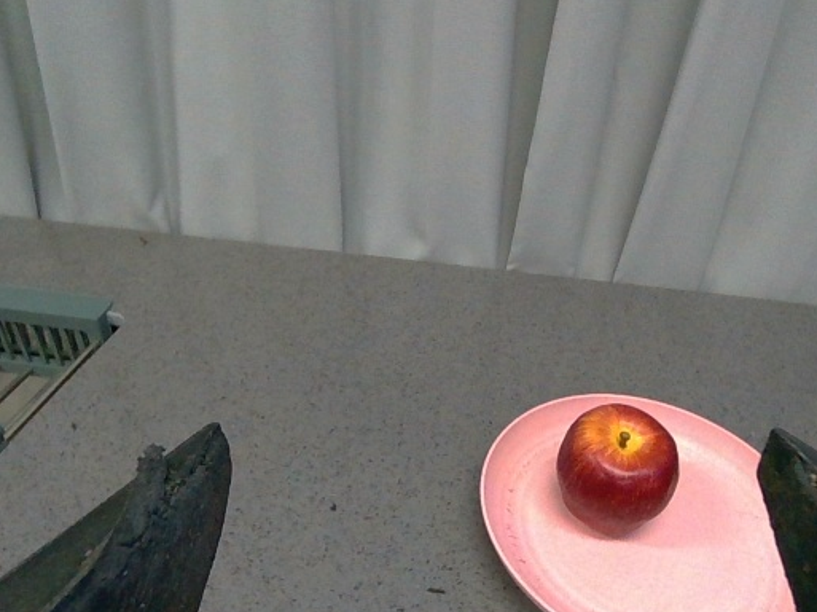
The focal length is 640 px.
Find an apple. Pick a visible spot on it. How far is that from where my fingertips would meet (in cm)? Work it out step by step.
Where the fingertips would meet: pixel (495, 446), depth ≈ 10.2 cm
Apple: pixel (617, 464), depth ≈ 40.2 cm
Forward = object depth - fingertip depth = 40.2 - 10.2 = 30.0 cm
Right of the fingertips ≈ 10.8 cm
Down from the fingertips ≈ 6.6 cm
Distance = sqrt(forward^2 + right^2 + down^2) = sqrt(30.0^2 + 10.8^2 + 6.6^2) = 32.6 cm
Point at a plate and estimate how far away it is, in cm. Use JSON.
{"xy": [688, 596], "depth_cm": 39.8}
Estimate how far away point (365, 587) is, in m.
0.395
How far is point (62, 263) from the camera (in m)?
0.713
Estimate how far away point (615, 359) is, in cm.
61.9
